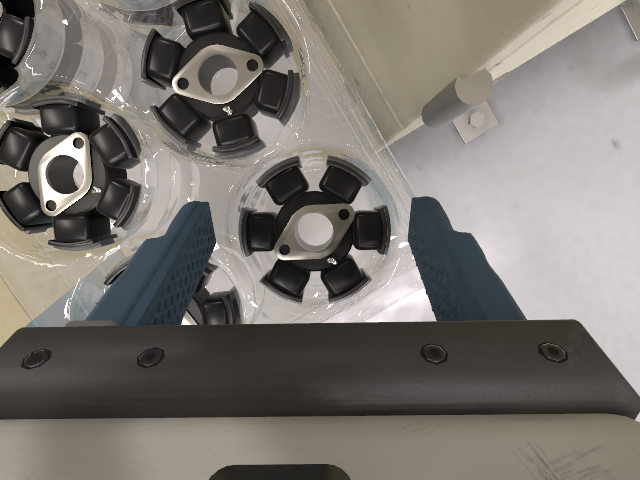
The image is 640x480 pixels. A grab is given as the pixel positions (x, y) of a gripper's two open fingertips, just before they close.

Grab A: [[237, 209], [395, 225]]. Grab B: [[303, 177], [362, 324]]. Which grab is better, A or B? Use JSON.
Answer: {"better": "A", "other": "finger_hits_object"}

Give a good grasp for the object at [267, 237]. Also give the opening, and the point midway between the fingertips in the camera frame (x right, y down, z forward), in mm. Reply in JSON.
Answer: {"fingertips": [[233, 200], [397, 254]], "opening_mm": 90, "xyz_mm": [-2, -7, 207]}

